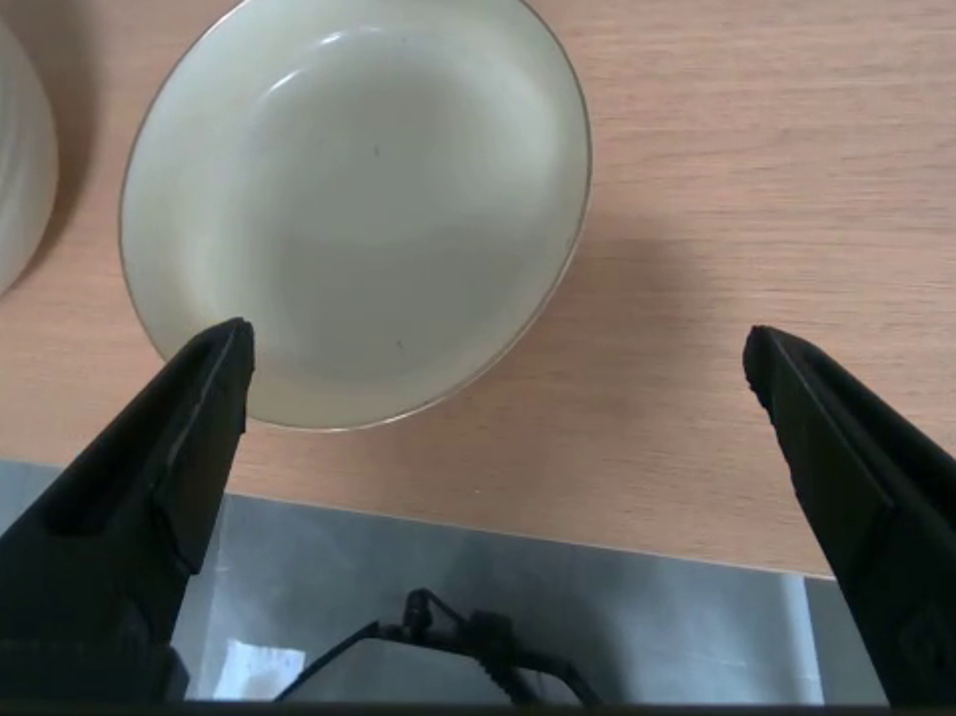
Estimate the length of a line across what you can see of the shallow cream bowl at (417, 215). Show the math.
Real size ~ 13.5 cm
Opposite edges: (120, 215), (583, 215)
Size in the image = 583 - 120 = 463 px
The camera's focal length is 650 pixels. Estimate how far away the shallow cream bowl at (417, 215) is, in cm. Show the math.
Distance from the camera = focal length * real size / size in the image = 650 * 13.5 / 463 = 19.0 cm
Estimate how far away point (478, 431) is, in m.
0.180
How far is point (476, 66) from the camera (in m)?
0.206
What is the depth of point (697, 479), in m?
0.161
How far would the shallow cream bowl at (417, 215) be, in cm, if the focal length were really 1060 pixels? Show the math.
Distance from the camera = focal length * real size / size in the image = 1060 * 13.5 / 463 = 30.9 cm
